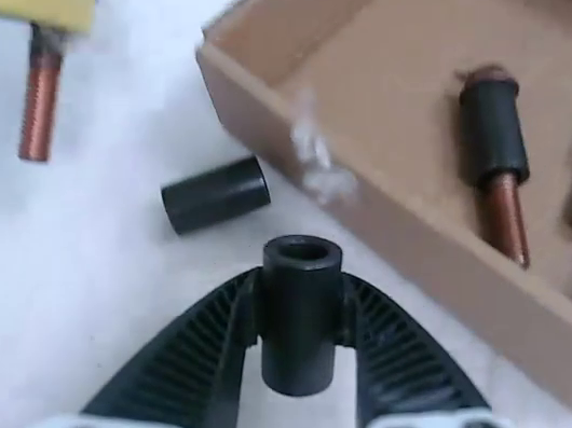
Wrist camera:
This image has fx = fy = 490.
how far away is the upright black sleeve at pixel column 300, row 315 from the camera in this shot ~11.2 centimetres.
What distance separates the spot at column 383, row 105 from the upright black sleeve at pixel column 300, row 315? ~10.5 centimetres.
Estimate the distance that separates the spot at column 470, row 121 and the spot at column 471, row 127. ~0.3 centimetres.
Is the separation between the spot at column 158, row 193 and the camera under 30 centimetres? Yes.
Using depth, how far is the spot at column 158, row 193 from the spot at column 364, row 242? ~7.5 centimetres.
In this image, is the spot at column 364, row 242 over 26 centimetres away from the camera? No.
